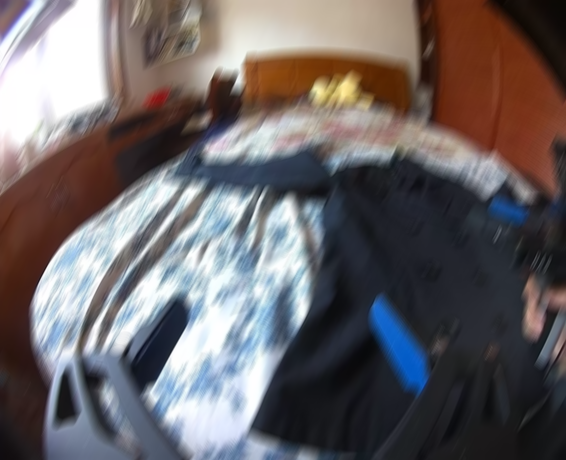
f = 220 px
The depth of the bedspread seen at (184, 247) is 300 millimetres.
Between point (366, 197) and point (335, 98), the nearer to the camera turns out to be point (366, 197).
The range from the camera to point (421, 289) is 206 millimetres.
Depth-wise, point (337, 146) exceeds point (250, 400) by 516 millimetres.
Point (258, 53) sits 1400 millimetres from the camera.
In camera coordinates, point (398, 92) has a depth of 1396 millimetres.
